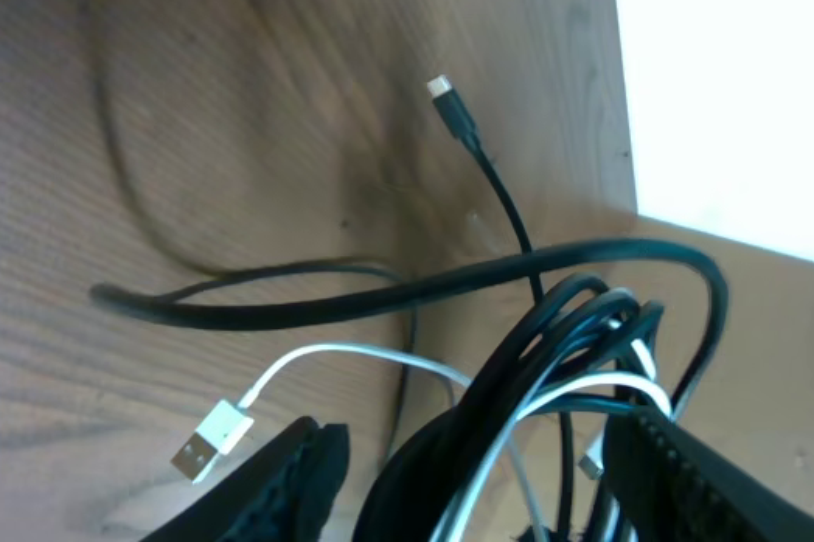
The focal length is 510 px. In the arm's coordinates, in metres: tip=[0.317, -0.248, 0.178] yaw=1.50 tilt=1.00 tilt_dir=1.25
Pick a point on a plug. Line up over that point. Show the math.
Plug: pixel (226, 424)
Going straight down, the gripper lands at: (20, 174)
Gap right in the picture ≈ 0.024 m
Gap up in the picture ≈ -0.175 m
Picture right, in the arm's axes = (cos(yaw), sin(yaw)) = (cos(1.50), sin(1.50)) = (0.071, 0.997)
Picture up, in the arm's axes = (-sin(yaw), cos(yaw)) = (-0.997, 0.071)
Move = gap right · picture right + gap up · picture up = 0.024 · (0.071, 0.997) + (-0.175) · (-0.997, 0.071) = (0.176, 0.012) m
Target = tip + move = (0.317, -0.248) + (0.176, 0.012) = (0.493, -0.236) m
Length of the move = √(0.176² + 0.012²) = 0.176 m
Lined up already (within 0.02 m)? 0.176 ≥ 0.02, so no
